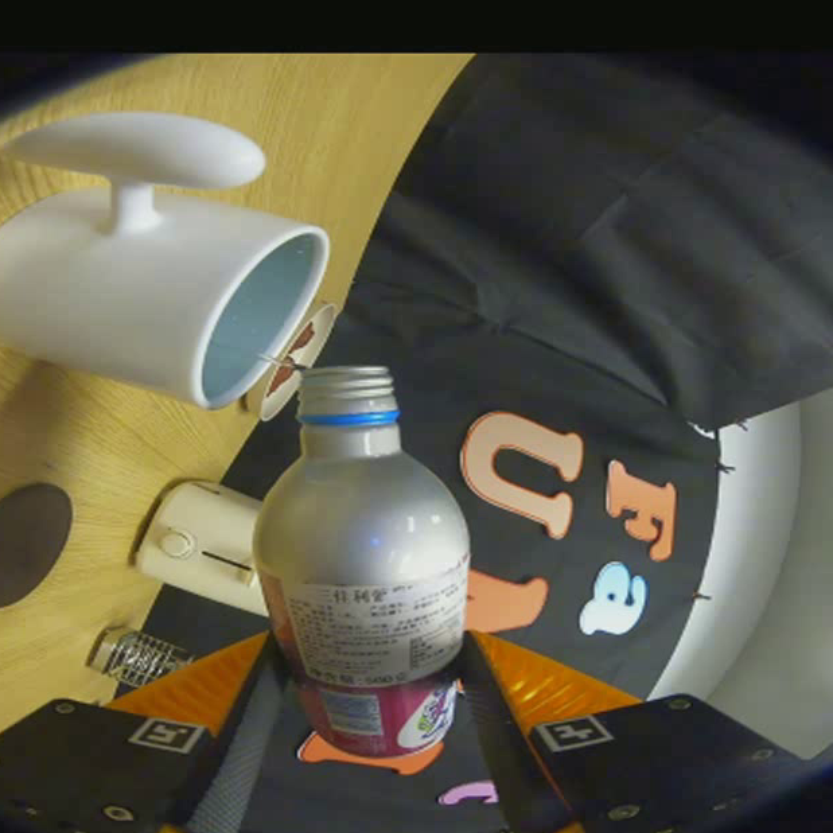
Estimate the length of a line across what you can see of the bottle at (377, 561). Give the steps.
True span ≈ 5.8 cm
Endpoints: (255, 561), (468, 561)
Span in the image = 468 − 255 = 213 px
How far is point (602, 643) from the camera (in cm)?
88.2
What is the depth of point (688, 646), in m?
0.989
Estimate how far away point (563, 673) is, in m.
0.103
